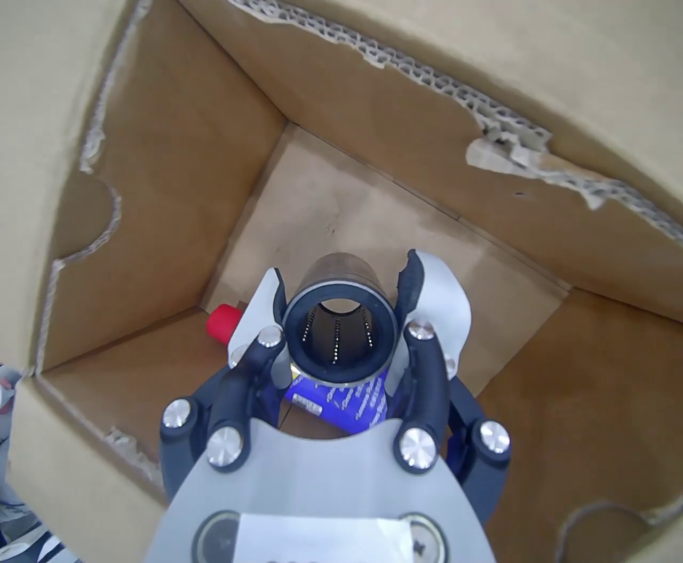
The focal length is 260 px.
What's the z-distance of the open brown cardboard box at 161,133 from the camera? Round it.
0.13 m

How far is pixel 605,213 from me, looking through this camera? Round it.
0.08 m

Find the distance between pixel 466,182 and pixel 233,144. Round it.
0.16 m

I'd like the distance from the camera to the red cap at 224,323. Round it.
0.23 m

